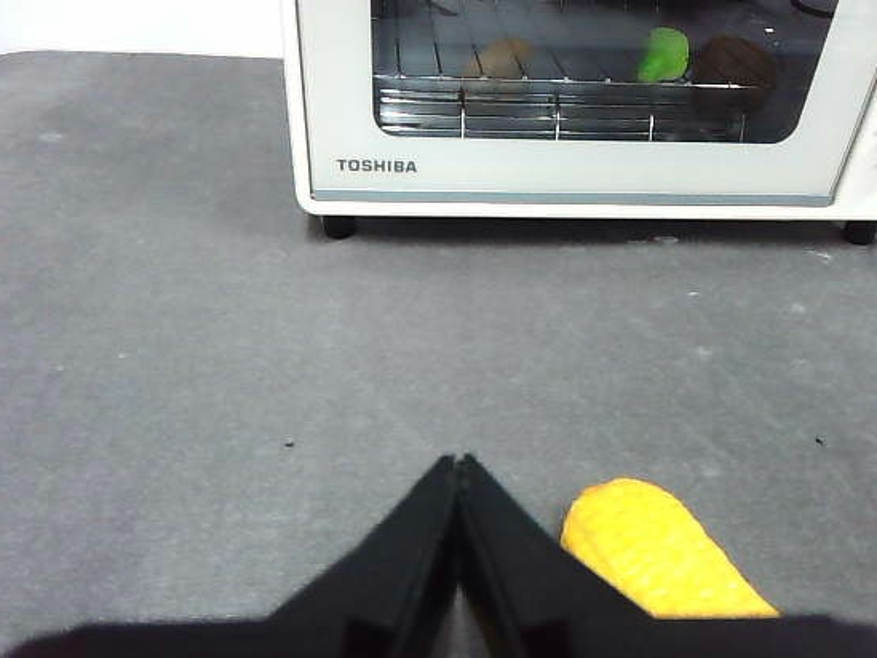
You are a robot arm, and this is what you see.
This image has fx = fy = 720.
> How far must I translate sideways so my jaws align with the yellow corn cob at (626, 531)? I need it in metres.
Right by 0.050 metres.
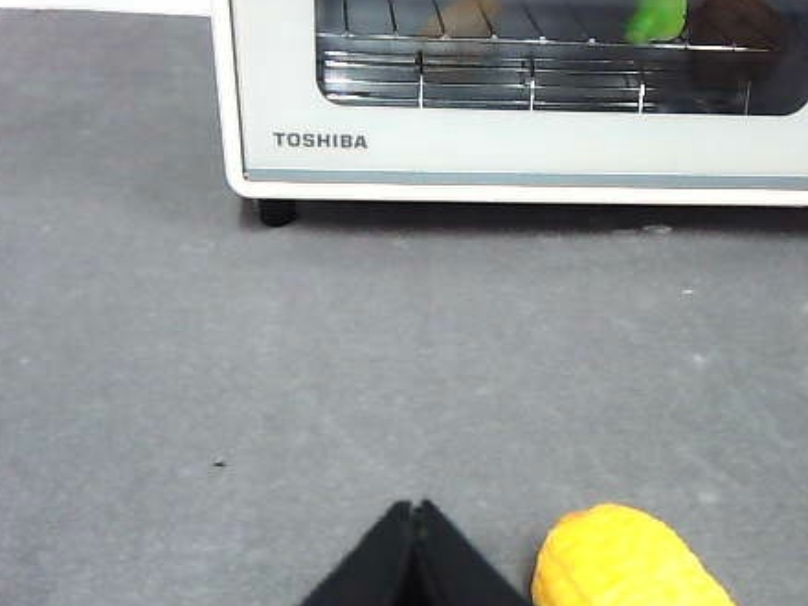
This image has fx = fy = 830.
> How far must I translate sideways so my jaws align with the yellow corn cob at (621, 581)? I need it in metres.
Right by 0.051 metres.
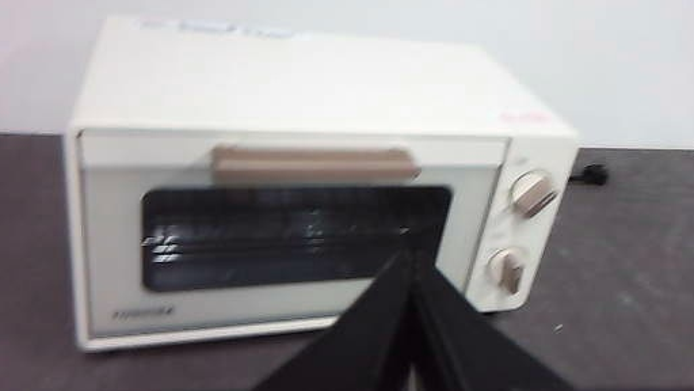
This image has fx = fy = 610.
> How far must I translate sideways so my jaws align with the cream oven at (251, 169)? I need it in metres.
Left by 0.099 metres.
